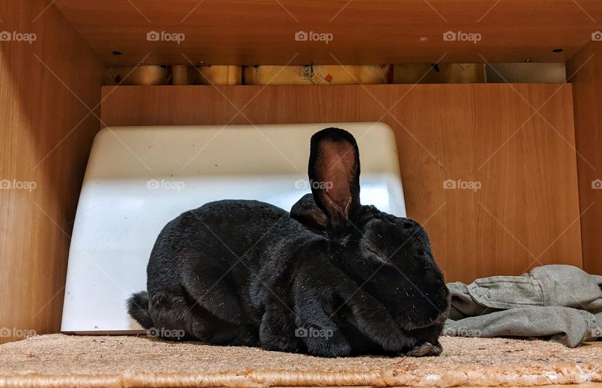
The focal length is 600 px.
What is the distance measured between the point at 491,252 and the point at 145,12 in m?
0.77

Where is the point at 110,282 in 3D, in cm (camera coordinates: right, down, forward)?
(-31, 15, 98)

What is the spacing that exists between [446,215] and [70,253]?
69 cm

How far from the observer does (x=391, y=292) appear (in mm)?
688

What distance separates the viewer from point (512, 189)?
1170mm

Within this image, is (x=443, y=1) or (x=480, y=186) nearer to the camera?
(x=443, y=1)

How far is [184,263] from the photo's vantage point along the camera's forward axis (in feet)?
2.76

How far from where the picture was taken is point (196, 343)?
2.73 feet

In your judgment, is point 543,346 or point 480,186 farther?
point 480,186

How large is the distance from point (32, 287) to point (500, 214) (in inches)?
33.3

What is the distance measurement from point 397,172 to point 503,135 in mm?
283

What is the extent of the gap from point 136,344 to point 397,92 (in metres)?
0.69

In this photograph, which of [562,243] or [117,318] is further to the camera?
[562,243]

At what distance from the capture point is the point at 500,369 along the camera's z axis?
54 centimetres

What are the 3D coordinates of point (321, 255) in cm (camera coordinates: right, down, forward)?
(3, 8, 74)

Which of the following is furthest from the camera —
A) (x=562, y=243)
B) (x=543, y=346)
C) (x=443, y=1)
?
(x=562, y=243)

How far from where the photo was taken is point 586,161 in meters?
1.14

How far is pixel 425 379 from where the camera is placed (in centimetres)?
52

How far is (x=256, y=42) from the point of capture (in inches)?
43.5

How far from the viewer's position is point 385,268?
700 mm

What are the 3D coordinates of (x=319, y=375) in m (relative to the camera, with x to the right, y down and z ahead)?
(0.02, 0.16, 0.53)

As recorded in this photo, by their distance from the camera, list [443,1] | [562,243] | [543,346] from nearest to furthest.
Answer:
[543,346] → [443,1] → [562,243]

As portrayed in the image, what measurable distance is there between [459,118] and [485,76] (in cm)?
13
